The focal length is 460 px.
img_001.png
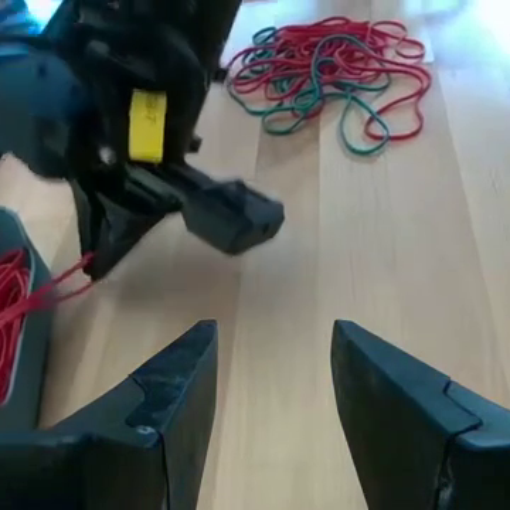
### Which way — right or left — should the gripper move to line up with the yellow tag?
left

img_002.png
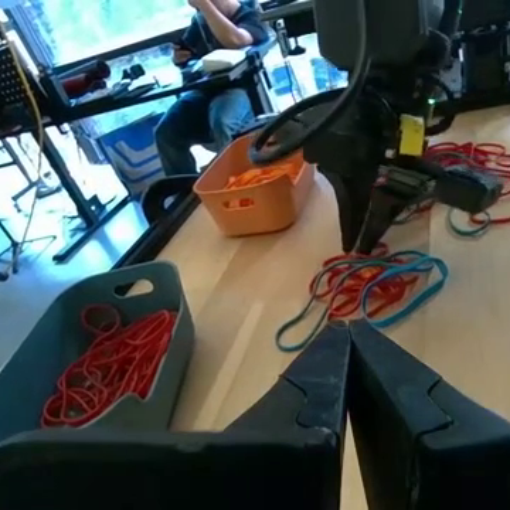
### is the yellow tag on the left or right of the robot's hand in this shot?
right

